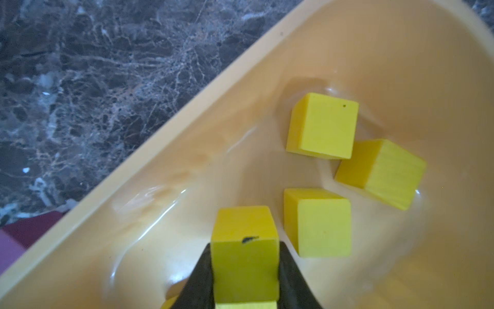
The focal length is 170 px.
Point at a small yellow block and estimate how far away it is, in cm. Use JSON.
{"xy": [383, 171], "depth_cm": 9.6}
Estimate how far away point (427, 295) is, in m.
0.101
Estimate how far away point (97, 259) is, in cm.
10.5
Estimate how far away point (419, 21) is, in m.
0.068
